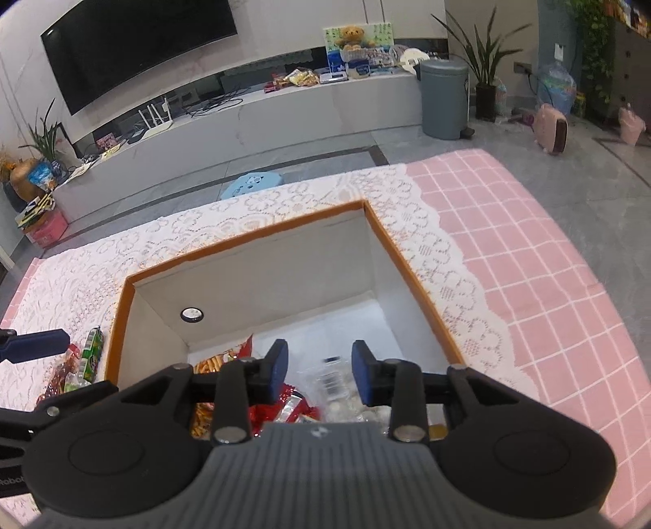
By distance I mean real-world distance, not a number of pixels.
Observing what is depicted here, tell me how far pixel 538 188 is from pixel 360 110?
0.93 m

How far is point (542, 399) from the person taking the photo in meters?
0.20

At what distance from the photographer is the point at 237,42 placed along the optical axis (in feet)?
4.05

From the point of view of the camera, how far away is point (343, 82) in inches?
49.78

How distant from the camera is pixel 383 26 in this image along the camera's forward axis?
1211mm

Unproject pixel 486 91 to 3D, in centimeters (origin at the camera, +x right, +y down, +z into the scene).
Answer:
(91.3, -102.3, 129.5)

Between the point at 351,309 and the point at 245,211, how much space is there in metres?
0.24

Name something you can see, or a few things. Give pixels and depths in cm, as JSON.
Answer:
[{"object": "shared orange box", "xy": [392, 250], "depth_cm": 19.3}]

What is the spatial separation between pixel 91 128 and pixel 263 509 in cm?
227.9

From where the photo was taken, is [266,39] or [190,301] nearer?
[190,301]

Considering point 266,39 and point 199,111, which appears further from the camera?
point 199,111

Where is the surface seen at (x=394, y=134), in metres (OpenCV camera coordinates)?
(0.366, -0.712, 1.410)

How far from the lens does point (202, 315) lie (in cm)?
27.0

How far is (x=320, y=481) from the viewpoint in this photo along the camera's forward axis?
0.05 meters

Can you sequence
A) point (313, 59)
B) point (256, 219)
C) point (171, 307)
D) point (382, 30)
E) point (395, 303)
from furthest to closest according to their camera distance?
point (313, 59), point (382, 30), point (256, 219), point (171, 307), point (395, 303)

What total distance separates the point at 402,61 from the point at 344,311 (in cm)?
151.7

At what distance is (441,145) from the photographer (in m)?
1.28

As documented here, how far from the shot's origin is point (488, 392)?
0.07 m
